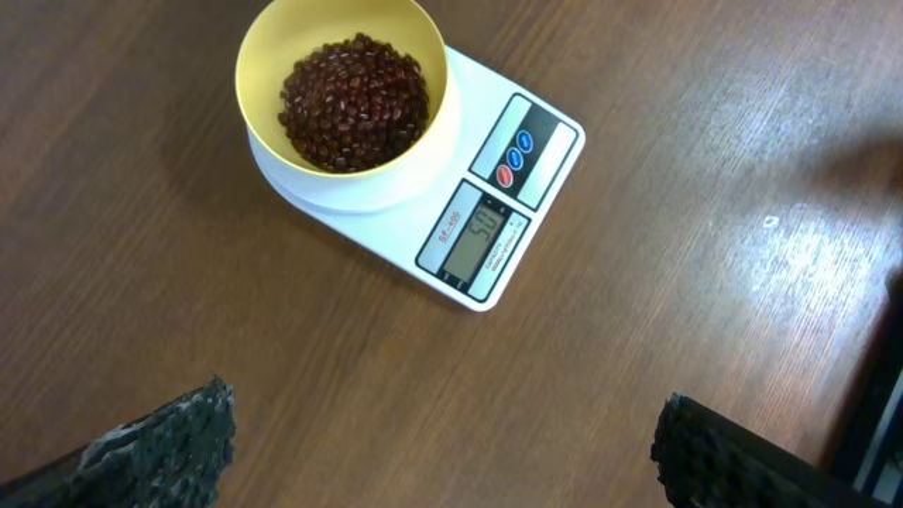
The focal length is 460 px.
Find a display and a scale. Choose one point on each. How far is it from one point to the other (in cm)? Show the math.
Display: pixel (484, 225), depth ≈ 31.4 cm
Scale: pixel (446, 216), depth ≈ 31.0 cm
Offset in the image plane ≈ 2.6 cm
Depth offset = 31.4 − 31.0 = 0.4 cm
Straight-line distance = √(offset in the image plane² + depth offset²) = √(2.6² + 0.4²) = 2.6 cm
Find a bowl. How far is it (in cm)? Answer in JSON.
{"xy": [299, 26], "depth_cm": 28.1}
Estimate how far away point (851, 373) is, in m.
0.324
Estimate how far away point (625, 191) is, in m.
0.339
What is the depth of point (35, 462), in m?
0.306
